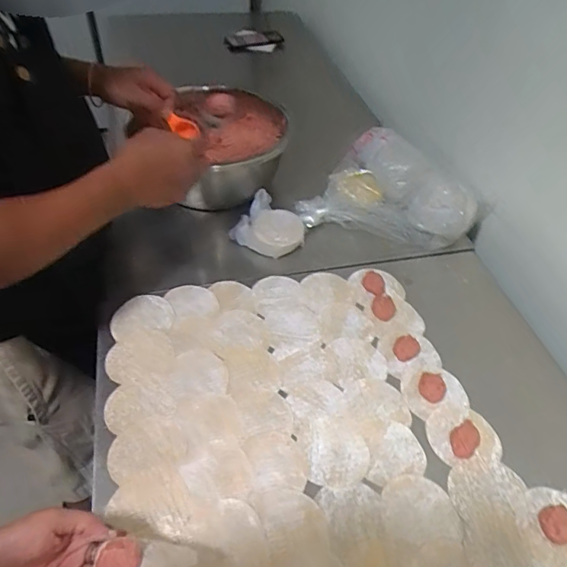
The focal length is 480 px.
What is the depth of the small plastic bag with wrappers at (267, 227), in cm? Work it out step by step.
Edge pixels: (250, 206), (303, 243)
True span ≈ 10.8 cm
Span in pixels = √((303 − 250)² + (243 − 206)²) = 65 px
Distance = focal length × true span ÷ span in pixels = 480 × 10.8 ÷ 65 = 79.8 cm
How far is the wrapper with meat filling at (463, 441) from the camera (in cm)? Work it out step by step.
Edge pixels: (427, 438), (499, 438)
True span ≈ 8.7 cm
Span in pixels = 499 − 427 = 72 px
Distance = focal length × true span ÷ span in pixels = 480 × 8.7 ÷ 72 = 58.0 cm
